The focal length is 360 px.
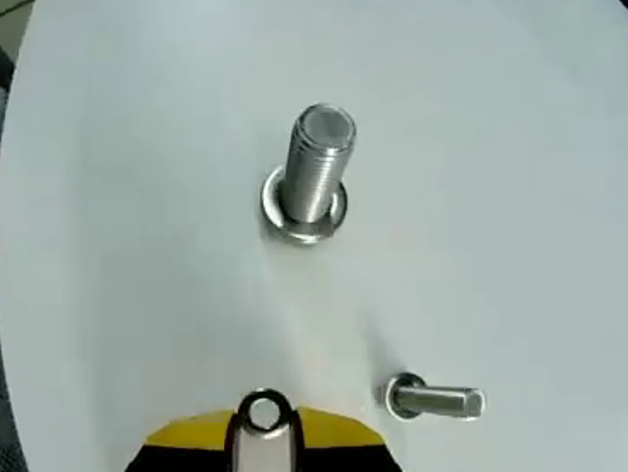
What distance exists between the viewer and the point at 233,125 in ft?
0.59

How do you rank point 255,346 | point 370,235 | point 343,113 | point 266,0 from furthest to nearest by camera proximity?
point 266,0, point 370,235, point 255,346, point 343,113

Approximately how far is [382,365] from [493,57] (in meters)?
0.25

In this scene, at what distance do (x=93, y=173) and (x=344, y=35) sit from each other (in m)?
0.18

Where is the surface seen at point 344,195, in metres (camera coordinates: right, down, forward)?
(0.013, -0.017, 0.155)

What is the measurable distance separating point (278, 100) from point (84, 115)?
0.11 meters

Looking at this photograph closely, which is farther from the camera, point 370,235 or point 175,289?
point 370,235

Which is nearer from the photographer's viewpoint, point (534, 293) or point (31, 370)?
point (31, 370)

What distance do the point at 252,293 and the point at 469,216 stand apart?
0.12 metres

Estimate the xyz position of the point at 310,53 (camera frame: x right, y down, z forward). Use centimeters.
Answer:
(0.2, -11.4, 20.7)

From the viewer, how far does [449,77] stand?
21.9cm

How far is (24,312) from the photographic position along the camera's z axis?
12.9 centimetres

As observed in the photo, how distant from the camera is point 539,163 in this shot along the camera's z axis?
0.21 m

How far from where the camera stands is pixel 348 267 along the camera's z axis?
6.32 inches

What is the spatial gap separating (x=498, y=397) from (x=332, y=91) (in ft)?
0.61

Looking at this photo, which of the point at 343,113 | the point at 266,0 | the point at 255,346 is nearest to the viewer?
the point at 343,113

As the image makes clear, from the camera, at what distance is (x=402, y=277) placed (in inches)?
6.41

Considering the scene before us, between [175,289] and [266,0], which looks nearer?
[175,289]

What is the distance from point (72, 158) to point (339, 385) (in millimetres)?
177

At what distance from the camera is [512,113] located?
0.22 meters

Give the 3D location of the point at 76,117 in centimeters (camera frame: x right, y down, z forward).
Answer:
(-13.5, -7.3, 17.0)

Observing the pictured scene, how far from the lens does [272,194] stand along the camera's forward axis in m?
0.15

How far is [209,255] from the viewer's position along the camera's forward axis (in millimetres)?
153
